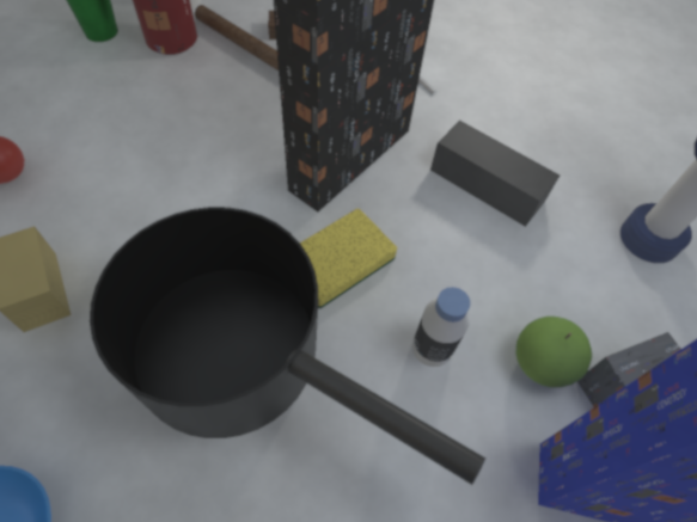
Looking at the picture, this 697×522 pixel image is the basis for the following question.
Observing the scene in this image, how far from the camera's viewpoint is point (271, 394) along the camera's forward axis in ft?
1.511

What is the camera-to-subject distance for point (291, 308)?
591 mm

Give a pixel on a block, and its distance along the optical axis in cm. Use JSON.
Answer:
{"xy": [493, 172], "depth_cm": 64.8}

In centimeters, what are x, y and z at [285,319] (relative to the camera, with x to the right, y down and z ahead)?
(-7.0, 6.4, 58.3)

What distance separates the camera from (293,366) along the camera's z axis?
44.2 cm

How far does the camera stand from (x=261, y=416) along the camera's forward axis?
0.492 meters

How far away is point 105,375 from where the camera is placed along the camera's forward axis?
54.4 cm

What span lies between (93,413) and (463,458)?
1.197 ft

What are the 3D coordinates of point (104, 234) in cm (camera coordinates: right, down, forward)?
(-29.4, -3.2, 63.6)

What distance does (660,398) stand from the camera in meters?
0.335

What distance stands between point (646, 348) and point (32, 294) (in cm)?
60.6

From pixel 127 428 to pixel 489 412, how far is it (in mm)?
362

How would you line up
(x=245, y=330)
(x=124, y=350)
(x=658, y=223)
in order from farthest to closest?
(x=658, y=223)
(x=245, y=330)
(x=124, y=350)

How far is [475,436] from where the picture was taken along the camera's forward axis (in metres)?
0.530

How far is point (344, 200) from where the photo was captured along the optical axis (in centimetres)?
68.1

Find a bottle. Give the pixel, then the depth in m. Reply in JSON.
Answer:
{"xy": [441, 327], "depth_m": 0.498}

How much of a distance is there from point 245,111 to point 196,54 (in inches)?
5.91

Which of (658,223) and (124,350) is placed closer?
(124,350)

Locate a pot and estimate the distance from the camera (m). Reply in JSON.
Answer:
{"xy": [231, 332], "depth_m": 0.572}

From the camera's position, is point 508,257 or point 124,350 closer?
point 124,350
